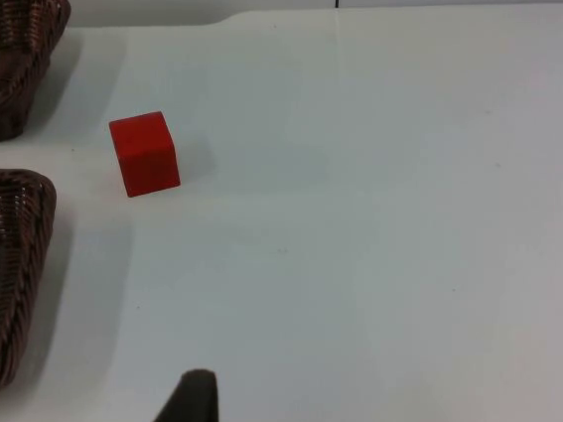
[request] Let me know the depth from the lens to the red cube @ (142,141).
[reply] Looks like 51.6 cm.
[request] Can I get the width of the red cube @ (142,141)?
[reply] Somewhere near 4.7 cm.
